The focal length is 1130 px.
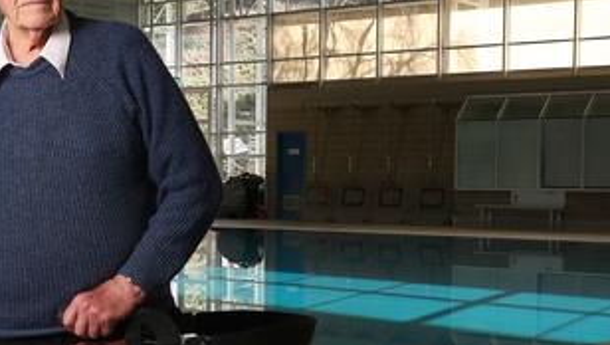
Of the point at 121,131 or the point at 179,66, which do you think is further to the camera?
the point at 179,66

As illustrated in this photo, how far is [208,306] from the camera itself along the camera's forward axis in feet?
31.9

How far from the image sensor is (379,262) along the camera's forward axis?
14.9 metres

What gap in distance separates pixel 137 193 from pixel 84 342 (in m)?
0.25

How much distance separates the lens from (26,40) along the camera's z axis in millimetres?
1795

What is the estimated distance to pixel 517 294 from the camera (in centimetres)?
1127

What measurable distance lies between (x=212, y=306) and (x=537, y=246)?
30.1 ft

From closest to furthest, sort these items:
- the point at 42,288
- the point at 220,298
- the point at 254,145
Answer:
1. the point at 42,288
2. the point at 220,298
3. the point at 254,145

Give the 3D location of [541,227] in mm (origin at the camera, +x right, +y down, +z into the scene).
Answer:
(4471, 1051, 22090)

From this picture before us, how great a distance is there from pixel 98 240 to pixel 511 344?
22.2 feet

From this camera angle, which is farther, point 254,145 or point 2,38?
point 254,145

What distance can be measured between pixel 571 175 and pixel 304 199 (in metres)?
6.25

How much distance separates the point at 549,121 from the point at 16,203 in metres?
20.7

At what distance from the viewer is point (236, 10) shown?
26.5 meters

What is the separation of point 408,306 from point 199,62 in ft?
57.6

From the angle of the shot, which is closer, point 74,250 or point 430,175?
point 74,250

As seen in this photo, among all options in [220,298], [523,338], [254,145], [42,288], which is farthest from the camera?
[254,145]

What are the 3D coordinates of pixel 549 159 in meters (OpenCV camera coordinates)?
(4.53, -0.22, 21.77)

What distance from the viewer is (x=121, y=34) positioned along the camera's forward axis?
6.06 ft

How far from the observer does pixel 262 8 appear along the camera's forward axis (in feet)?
85.8

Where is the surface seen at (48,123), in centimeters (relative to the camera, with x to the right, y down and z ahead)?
(-40, -8, 175)

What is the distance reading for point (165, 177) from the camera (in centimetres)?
180

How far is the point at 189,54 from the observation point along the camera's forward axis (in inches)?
1074
